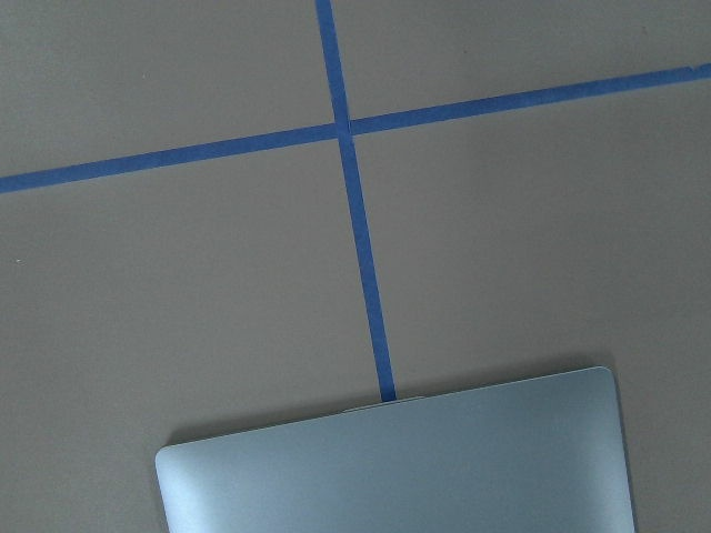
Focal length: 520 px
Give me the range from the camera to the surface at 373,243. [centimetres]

34.0 centimeters

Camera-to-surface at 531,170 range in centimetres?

34.0 centimeters

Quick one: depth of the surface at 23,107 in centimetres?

32.7 centimeters

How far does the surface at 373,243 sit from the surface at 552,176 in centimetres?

12.6 centimeters

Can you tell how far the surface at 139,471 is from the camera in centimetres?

34.5 centimeters

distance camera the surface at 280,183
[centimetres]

33.6 centimeters

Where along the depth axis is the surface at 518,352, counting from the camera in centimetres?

34.8 centimeters

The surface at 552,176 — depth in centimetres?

34.1 centimeters

